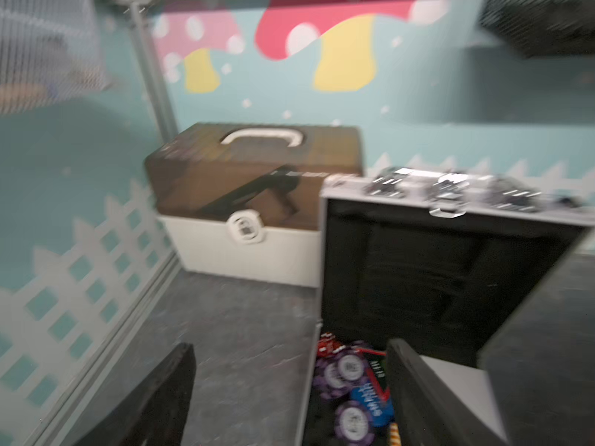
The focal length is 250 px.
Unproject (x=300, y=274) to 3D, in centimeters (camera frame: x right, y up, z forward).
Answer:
(0.4, -7.6, 39.8)

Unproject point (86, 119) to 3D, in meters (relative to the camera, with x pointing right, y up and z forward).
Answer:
(-0.307, 0.140, 0.347)

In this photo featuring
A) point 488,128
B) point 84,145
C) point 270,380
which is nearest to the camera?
point 270,380

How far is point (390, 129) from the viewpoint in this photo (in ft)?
1.516

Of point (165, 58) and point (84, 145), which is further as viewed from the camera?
point (165, 58)

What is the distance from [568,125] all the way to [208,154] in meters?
0.579

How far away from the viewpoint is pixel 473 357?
31.1cm

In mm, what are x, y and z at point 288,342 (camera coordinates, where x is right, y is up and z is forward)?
(-14, -161, 365)

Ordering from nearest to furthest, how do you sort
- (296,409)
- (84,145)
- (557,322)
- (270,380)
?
1. (296,409)
2. (270,380)
3. (84,145)
4. (557,322)

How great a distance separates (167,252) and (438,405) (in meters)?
0.581

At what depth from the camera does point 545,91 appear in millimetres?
404

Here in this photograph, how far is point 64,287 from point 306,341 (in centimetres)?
35.0

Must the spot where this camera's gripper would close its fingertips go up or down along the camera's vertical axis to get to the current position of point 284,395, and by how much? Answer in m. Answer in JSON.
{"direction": "down", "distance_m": 0.151}

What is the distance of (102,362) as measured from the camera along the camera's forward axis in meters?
0.348

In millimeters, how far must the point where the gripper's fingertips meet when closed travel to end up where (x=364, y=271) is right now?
198

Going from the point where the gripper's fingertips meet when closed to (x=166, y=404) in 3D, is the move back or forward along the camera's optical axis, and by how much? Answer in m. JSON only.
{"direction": "back", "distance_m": 0.017}

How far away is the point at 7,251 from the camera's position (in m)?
0.274

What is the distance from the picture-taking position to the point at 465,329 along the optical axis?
0.292m

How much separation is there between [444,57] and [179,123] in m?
0.495

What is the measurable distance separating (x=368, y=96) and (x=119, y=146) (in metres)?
0.434

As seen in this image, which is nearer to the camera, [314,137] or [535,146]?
[314,137]

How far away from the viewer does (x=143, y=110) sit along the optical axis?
448mm

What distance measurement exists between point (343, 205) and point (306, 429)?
0.232m

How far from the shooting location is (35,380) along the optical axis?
0.320m

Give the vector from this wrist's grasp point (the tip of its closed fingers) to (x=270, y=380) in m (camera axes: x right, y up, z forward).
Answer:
(-0.032, -0.142, 0.229)

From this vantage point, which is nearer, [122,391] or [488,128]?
[122,391]

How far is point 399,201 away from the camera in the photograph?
205mm
